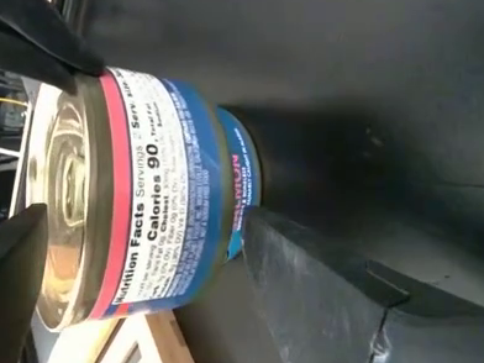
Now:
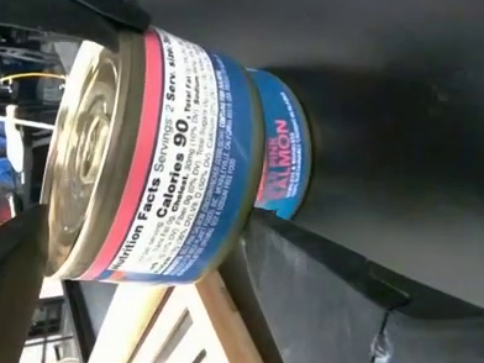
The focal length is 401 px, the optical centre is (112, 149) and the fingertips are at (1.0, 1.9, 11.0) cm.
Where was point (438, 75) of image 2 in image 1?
[372, 119]
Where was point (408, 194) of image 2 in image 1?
[346, 227]
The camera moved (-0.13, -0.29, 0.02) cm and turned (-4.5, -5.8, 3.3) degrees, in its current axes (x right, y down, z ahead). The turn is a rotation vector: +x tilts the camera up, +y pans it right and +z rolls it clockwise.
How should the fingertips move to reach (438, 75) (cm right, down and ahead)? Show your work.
Match in image 1: (372, 119)
Lens distortion: small
Without the rotation = (372, 119) rotated by (4.5, 5.8, -3.3) degrees = (434, 66)
Disparity in y = 66 - 75 = -9 px, too small to triangulate
Estimated depth ~ 11.2 cm
Right of the camera ~ 9.3 cm
Down from the camera ~ -2.1 cm
Offset = (right, down, depth) - fingertips = (9.3, -2.1, 11.2) - (1.0, 1.9, 11.0) = (8.3, -4.0, 0.2) cm
Between the fingers? no
